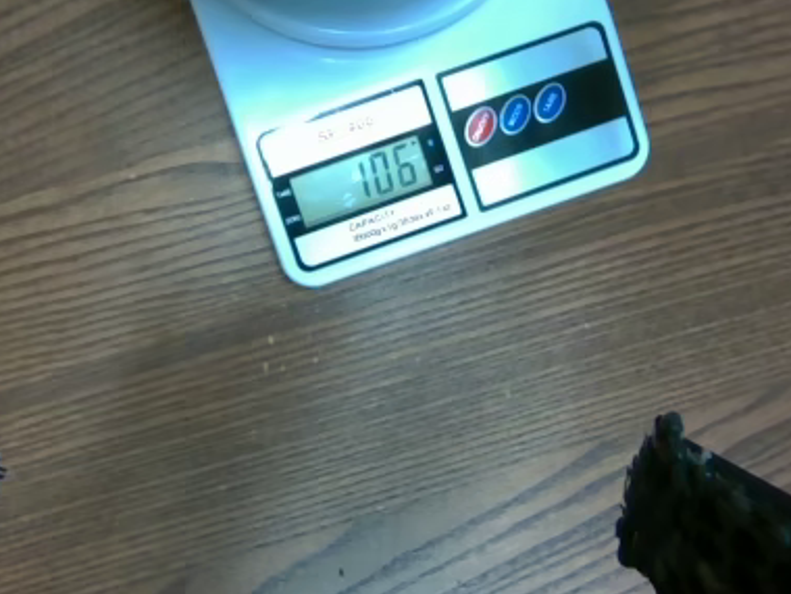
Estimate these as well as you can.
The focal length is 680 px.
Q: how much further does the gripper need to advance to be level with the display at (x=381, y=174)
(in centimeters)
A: About 17.2 cm
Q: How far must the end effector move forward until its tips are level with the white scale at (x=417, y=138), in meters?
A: About 0.178 m
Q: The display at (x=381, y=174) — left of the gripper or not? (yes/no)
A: No
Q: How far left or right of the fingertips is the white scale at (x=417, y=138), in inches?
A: Right: 1.5 in
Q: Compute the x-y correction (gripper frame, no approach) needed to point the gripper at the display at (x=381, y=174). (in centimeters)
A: Right: 2.4 cm, then down: 2.5 cm
